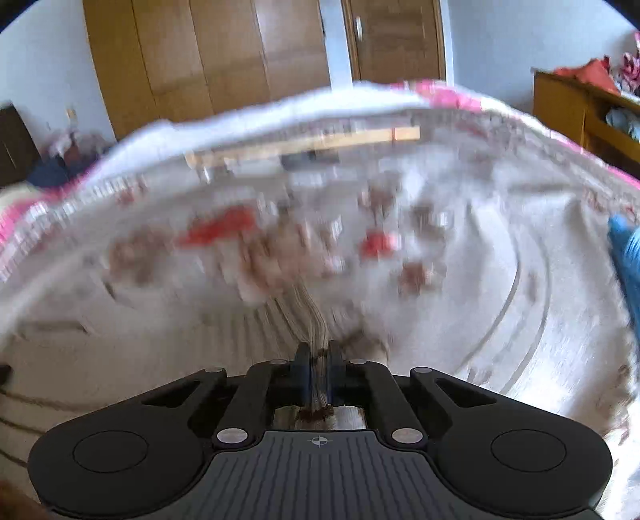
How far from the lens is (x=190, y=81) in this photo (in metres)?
1.62

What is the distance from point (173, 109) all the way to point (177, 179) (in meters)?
1.78

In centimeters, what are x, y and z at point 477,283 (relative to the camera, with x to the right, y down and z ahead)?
(11.1, 0.5, 19.2)

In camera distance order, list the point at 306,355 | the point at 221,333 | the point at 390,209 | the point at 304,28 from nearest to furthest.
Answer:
the point at 306,355 < the point at 221,333 < the point at 390,209 < the point at 304,28

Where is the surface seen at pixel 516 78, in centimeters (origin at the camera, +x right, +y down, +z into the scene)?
(140.9, -142.7, 145.0)

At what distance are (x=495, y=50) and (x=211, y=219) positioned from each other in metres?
2.52

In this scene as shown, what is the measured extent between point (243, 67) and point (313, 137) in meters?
1.68

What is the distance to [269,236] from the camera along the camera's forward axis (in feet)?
0.96

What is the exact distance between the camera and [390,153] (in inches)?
14.78

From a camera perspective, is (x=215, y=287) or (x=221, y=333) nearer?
(x=221, y=333)

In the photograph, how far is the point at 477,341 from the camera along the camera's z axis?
161mm

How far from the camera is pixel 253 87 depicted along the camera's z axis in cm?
173.7

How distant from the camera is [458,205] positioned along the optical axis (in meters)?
0.26

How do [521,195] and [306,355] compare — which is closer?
[306,355]

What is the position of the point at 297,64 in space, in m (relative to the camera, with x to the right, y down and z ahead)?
(-0.166, -1.459, 1.676)

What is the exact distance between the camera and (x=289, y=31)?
4.931ft

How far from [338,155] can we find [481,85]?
8.002 feet

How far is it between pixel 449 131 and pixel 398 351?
16.51 inches

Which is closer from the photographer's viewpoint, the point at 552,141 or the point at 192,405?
the point at 192,405

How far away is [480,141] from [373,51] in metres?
2.40

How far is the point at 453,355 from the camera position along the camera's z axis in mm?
160

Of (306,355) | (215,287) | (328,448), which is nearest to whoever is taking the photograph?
(328,448)

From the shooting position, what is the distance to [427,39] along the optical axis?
77.38 inches
